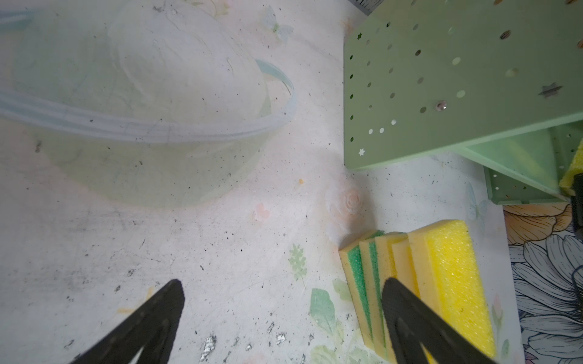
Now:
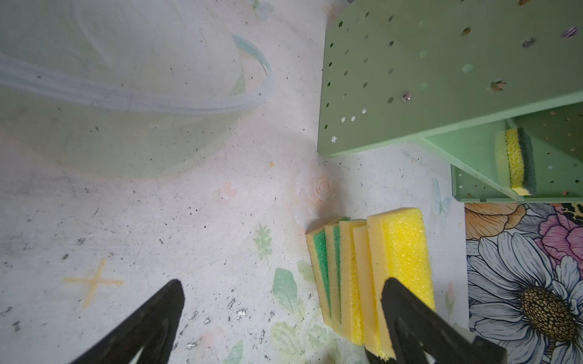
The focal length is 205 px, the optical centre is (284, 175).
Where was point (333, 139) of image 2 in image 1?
[361, 152]
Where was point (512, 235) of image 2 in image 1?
[563, 238]
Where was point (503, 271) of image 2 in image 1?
[557, 279]
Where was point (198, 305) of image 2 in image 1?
[239, 330]
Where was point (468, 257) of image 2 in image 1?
[513, 264]
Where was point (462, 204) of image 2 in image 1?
[500, 207]
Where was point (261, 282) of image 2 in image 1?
[299, 304]
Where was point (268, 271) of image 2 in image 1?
[304, 292]
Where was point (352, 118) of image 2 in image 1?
[381, 130]
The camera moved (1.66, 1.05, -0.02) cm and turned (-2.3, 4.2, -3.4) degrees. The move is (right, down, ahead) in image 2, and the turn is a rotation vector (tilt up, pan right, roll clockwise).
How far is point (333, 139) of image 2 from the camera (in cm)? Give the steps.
Same point in image 1: (361, 152)
Lens distortion: small
With the camera's turn undone = (361, 152) rotated by (2.3, -4.2, 3.4) degrees = (346, 148)
Parallax in x = 346 − 333 = 13 px
Pixels from centre = 346 − 284 = 62 px
Depth = (focal length × move right − pixels from centre × move ahead) / parallax = (205 × 1.66 − 62 × (-0.02)) / 13 = (340.3 − (-1.24)) / 13 = 341.54 / 13 = 26.3 cm
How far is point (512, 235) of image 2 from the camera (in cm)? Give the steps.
Same point in image 1: (563, 238)
Lens distortion: small
With the camera's turn undone = (563, 238) rotated by (2.3, -4.2, 3.4) degrees = (518, 238)
Parallax in x = 518 − 512 = 6 px, too small to triangulate
Depth ≈ 56.2 cm
